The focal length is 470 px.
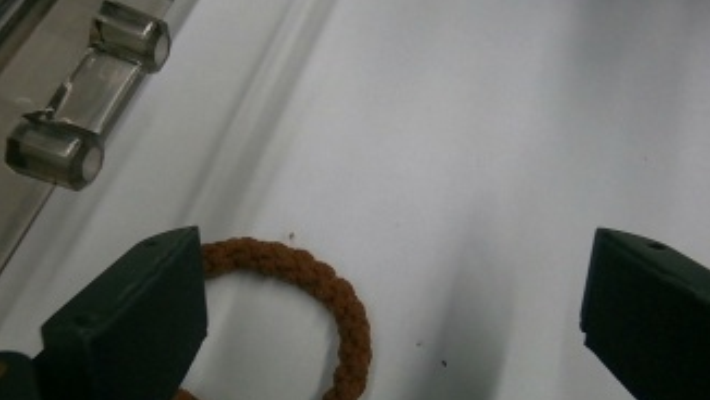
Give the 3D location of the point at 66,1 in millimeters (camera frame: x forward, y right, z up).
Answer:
(74, -45, 31)

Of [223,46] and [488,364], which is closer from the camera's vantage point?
[488,364]

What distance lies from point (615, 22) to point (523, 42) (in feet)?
0.130

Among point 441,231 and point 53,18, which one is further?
point 441,231

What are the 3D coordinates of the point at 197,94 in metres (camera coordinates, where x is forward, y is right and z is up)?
(0.140, -0.047, 0.031)

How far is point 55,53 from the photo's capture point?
0.248 ft

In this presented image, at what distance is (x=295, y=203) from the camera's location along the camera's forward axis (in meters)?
0.131

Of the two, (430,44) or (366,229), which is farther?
(430,44)

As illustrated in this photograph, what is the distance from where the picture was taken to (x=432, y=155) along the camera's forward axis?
0.468 ft

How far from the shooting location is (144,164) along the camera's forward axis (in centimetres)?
13.0

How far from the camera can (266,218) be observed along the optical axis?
0.420ft

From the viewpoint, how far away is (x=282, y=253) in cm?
11.8

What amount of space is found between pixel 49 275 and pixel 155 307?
64 mm

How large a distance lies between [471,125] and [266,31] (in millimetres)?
71

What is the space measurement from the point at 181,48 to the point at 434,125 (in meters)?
0.081

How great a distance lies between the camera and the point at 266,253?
11.7cm

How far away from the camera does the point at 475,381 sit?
4.64 inches

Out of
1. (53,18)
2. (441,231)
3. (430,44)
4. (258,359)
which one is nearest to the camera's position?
(53,18)

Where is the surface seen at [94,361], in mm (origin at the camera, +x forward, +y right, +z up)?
(56, -31, -20)

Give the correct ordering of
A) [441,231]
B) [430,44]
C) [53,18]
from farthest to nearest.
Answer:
[430,44]
[441,231]
[53,18]

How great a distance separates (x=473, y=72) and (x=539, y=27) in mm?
34

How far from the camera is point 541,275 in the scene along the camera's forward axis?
13.2cm

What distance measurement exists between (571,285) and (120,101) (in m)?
0.120
